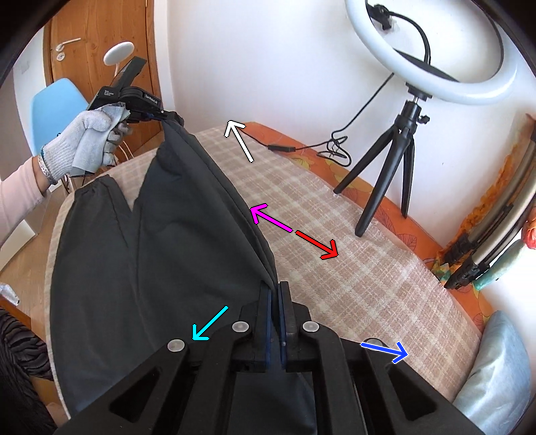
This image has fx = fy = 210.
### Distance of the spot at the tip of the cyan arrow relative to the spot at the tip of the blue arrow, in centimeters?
23.8 cm.

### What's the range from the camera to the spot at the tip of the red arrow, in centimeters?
26.0 cm.

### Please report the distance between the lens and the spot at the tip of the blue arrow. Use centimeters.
17.1 cm.

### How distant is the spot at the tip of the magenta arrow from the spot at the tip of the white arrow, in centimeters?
60.0 cm.

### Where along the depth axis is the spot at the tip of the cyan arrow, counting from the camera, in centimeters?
17.9 cm.

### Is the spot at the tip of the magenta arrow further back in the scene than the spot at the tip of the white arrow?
No.

